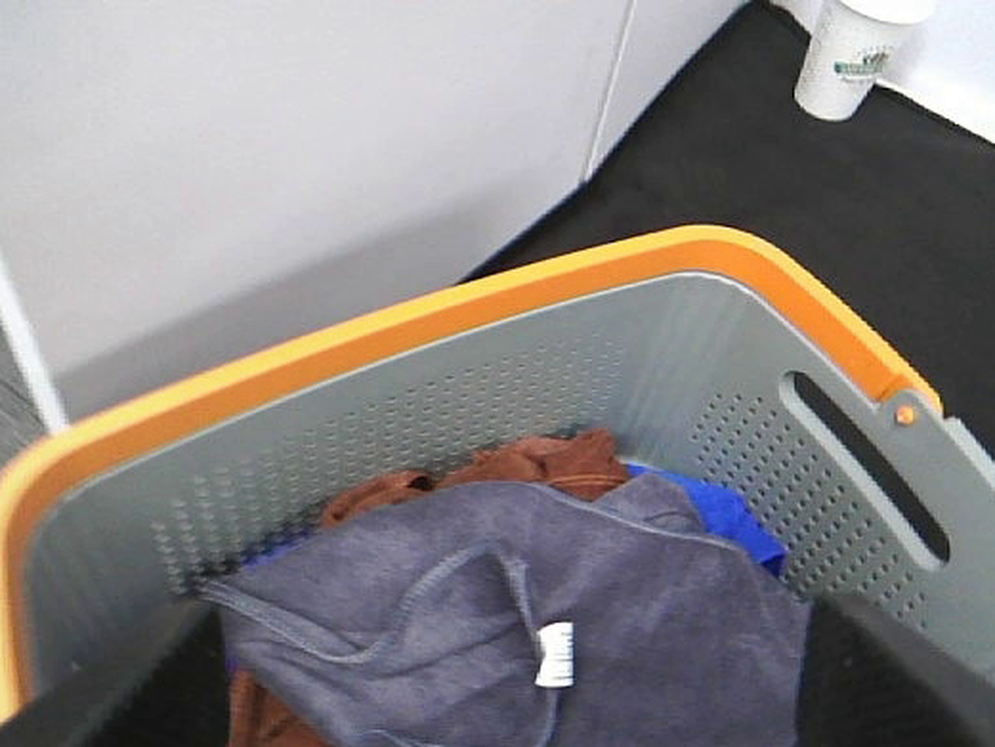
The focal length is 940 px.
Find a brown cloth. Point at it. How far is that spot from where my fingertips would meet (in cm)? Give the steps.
Where the fingertips would meet: pixel (511, 664), depth: about 12.1 cm
Brown cloth: pixel (581, 467), depth: about 51.4 cm
Ahead = object depth - fingertip depth = 51.4 - 12.1 = 39.3 cm
Right of the fingertips: about 3.8 cm
Down from the fingertips: about -0.4 cm
Distance = sqrt(ahead^2 + right^2 + down^2) = sqrt(39.3^2 + 3.8^2 + (-0.4)^2) = 39.5 cm
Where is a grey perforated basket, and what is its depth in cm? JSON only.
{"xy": [657, 339], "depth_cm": 51.1}
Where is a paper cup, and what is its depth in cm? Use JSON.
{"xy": [856, 37], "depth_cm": 79.8}
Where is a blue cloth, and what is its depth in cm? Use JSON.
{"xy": [720, 507], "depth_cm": 53.9}
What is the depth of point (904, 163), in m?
0.84
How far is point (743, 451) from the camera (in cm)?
52.6
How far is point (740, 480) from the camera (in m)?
0.54
